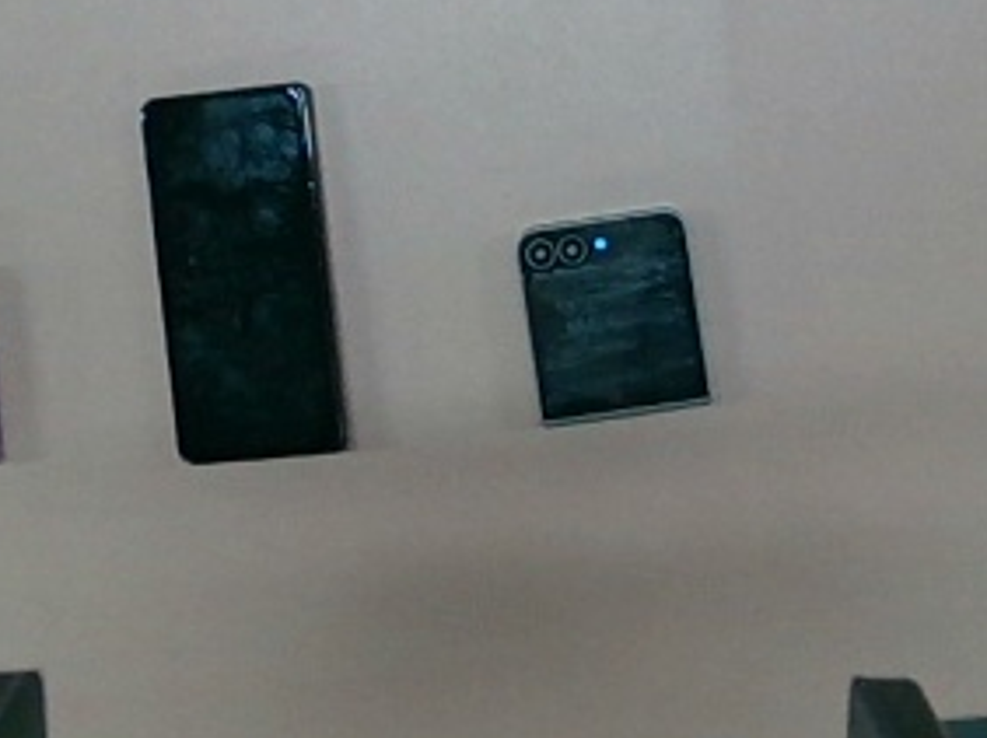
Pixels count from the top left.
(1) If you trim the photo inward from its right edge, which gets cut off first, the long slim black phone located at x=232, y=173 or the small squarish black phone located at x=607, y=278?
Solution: The small squarish black phone.
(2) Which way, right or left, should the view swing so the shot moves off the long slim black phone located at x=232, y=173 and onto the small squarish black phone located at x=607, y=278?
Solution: Right.
